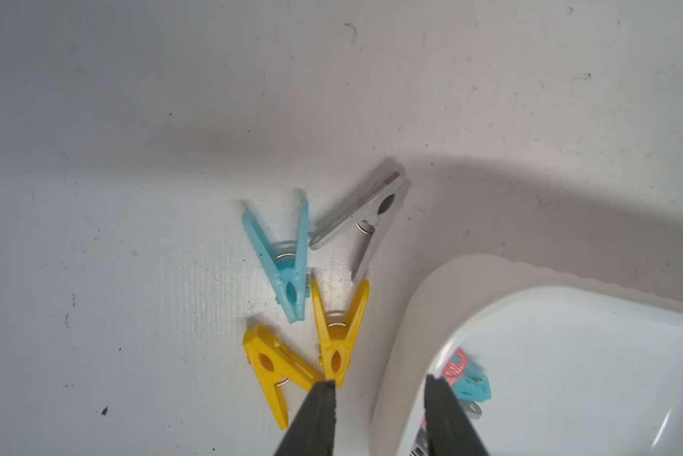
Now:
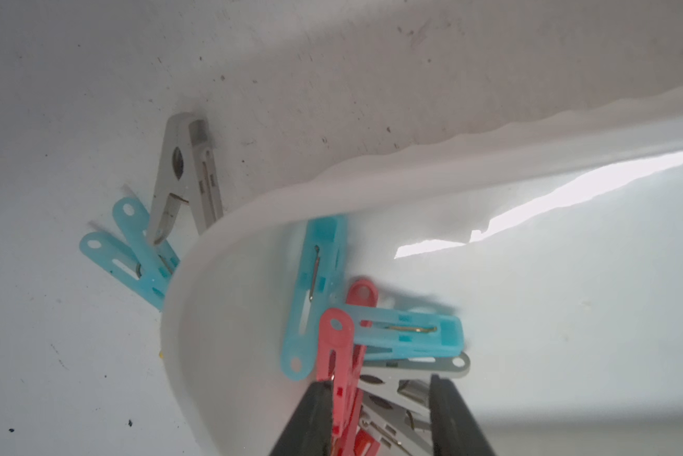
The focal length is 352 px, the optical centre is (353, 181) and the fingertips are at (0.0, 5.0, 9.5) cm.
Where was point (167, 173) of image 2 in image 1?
[371, 206]
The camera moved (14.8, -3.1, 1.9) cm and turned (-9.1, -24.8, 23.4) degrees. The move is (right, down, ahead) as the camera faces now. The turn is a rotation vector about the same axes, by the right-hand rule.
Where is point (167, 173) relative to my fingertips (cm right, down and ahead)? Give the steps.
In image 1: (371, 206)
Lens distortion: small
Without the rotation = (371, 206) rotated by (9.1, 24.8, -23.4) degrees = (532, 106)
Parallax in x = 532 - 167 = 365 px
Pixels from centre = 532 - 353 = 179 px
Depth = (focal length * move right - pixels from centre * move ahead) / parallax = (352 * 14.8 - 179 * 1.9) / 365 = (5209.6 - 340.1) / 365 = 4869.5 / 365 = 13.3 cm
Right of the camera = (x - centre x) * depth / focal length = (167 - 353) * 13.3 / 352 = -7.0 cm
Down from the camera = (y - centre y) * depth / focal length = (173 - 181) * 13.3 / 352 = -0.3 cm
From the fingertips = (right, down, depth) - fingertips = (-7.0, -0.3, 13.3) - (0.0, 5.0, 9.5) = (-7.0, -5.3, 3.8) cm
Is that point where the fingertips would close? no
